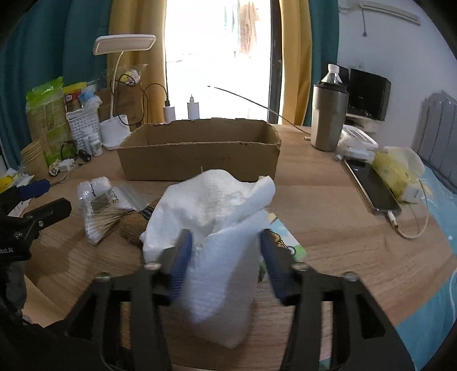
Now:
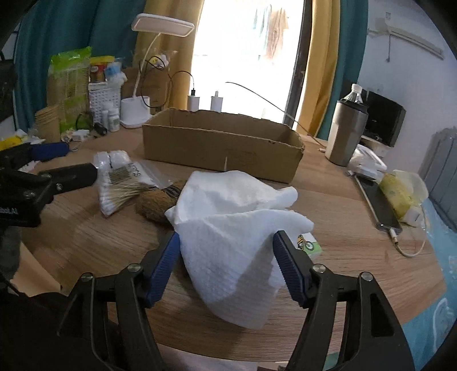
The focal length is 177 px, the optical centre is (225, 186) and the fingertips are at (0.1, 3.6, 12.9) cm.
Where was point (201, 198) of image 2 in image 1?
[169, 218]
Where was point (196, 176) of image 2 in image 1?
[169, 192]
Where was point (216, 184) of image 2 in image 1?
[186, 199]
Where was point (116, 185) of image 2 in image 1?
[98, 214]
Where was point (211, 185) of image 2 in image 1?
[181, 201]
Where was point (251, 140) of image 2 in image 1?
[222, 146]
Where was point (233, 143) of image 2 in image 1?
[205, 151]
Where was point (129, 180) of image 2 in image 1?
[109, 207]
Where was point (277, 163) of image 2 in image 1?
[255, 164]
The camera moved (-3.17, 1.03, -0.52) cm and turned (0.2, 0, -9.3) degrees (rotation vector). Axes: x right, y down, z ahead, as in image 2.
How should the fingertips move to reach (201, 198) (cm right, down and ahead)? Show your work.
In image 1: (169, 218)
Lens distortion: small
Without the rotation = (169, 218) rotated by (-0.2, 0, 9.3) degrees = (164, 209)
Shift in x = 164 - 201 = -37 px
Pixels from centre = 164 - 225 = -61 px
Depth = (focal length * move right - pixels from centre * move ahead) / shift = (177 * (-3.17) - (-61) * (-0.52)) / (-37) = (-561.09 - 31.72) / (-37) = -592.81 / (-37) = 16.0 cm
Right of the camera = (x - centre x) * depth / focal length = (201 - 225) * 16.0 / 177 = -2.2 cm
Down from the camera = (y - centre y) * depth / focal length = (198 - 186) * 16.0 / 177 = 1.1 cm
Offset = (right, down, depth) - fingertips = (-2.2, 1.1, 16.0) - (0.1, 3.6, 12.9) = (-2.3, -2.5, 3.1) cm
Would closing now pinch that exact spot? no
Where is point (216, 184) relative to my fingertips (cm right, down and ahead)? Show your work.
In image 1: (186, 199)
Lens distortion: small
Without the rotation = (186, 199) rotated by (-0.2, 0, 9.3) degrees = (184, 193)
Shift in x = 184 - 216 = -32 px
Pixels from centre = 184 - 225 = -41 px
Depth = (focal length * move right - pixels from centre * move ahead) / shift = (177 * (-3.17) - (-41) * (-0.52)) / (-32) = (-561.09 - 21.32) / (-32) = -582.41 / (-32) = 18.2 cm
Right of the camera = (x - centre x) * depth / focal length = (216 - 225) * 18.2 / 177 = -0.9 cm
Down from the camera = (y - centre y) * depth / focal length = (184 - 186) * 18.2 / 177 = -0.2 cm
Offset = (right, down, depth) - fingertips = (-0.9, -0.2, 18.2) - (0.1, 3.6, 12.9) = (-1.0, -3.8, 5.3) cm
Would closing now pinch that exact spot? no
